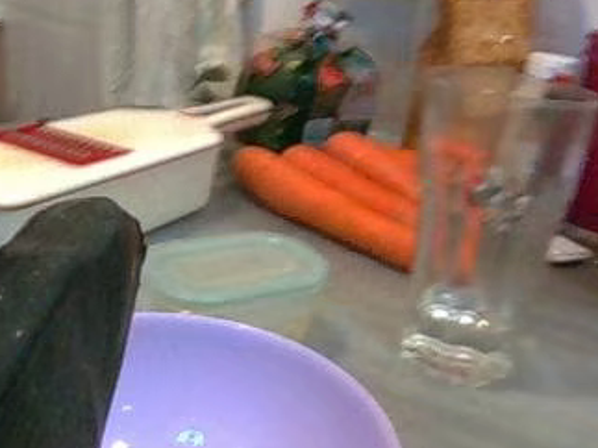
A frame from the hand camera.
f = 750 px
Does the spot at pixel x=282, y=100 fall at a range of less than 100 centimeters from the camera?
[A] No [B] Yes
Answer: [B]
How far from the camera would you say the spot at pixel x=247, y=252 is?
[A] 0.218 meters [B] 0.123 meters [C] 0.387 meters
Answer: [C]
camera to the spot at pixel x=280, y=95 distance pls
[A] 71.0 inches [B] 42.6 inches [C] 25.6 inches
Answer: [C]
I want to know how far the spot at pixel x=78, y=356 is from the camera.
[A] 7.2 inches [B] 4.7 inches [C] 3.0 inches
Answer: [C]
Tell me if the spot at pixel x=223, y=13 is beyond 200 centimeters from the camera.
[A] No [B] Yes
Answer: [A]
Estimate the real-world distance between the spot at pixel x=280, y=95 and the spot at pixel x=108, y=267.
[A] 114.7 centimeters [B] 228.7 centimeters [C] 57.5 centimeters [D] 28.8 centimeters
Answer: [C]
